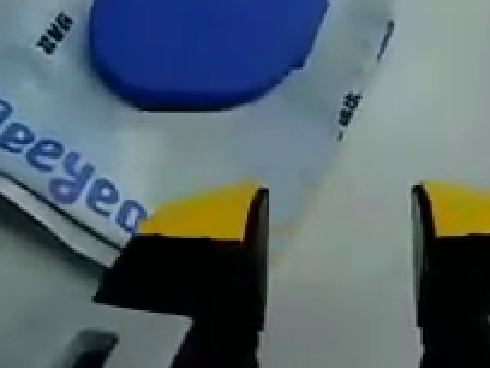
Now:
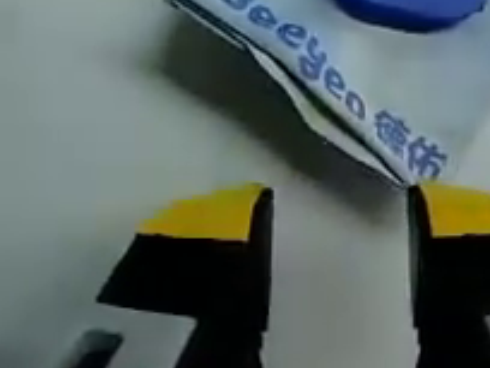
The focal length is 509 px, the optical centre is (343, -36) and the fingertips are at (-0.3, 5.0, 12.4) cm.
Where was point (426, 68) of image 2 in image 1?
[232, 149]
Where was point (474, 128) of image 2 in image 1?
[298, 213]
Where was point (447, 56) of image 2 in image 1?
[259, 130]
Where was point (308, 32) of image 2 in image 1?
[67, 146]
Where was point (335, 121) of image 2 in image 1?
[106, 241]
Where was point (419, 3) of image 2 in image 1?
[212, 79]
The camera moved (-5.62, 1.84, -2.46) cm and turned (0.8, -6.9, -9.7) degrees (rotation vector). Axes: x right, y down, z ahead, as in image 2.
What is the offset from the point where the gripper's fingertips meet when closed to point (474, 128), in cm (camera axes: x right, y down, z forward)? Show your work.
Same point in image 1: (298, 213)
Lens distortion: too large to triangulate
Depth by eye ≈ 16.8 cm
Right of the camera ≈ 4.6 cm
Down from the camera ≈ 5.7 cm
Offset = (right, down, depth) - fingertips = (4.6, 5.7, 16.8) - (-0.3, 5.0, 12.4) = (4.9, 0.7, 4.4) cm
Between the fingers? no
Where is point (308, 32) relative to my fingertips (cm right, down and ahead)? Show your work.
Same point in image 1: (67, 146)
Lens distortion: too large to triangulate
Depth by eye ≈ 14.7 cm
Right of the camera = (x - centre x) · depth / focal length = (308 - 343) · 14.7 / 509 = -1.0 cm
Down from the camera = (y - centre y) · depth / focal length = (32 - (-36)) · 14.7 / 509 = 2.0 cm
Offset = (right, down, depth) - fingertips = (-1.0, 2.0, 14.7) - (-0.3, 5.0, 12.4) = (-0.7, -3.0, 2.3) cm
Between the fingers? no
